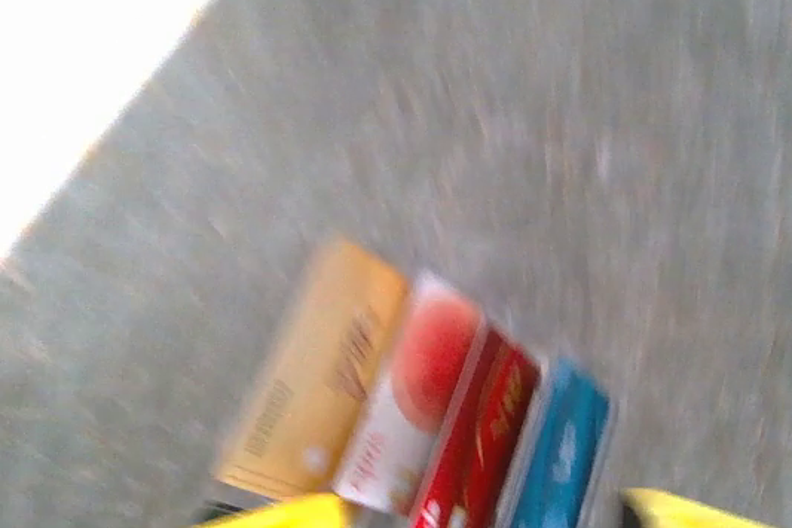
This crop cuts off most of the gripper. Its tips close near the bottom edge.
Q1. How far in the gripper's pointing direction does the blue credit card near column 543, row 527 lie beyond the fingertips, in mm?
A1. 103 millimeters

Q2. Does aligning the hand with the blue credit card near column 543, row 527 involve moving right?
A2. yes

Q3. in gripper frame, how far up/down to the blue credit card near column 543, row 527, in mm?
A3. down by 110 millimeters

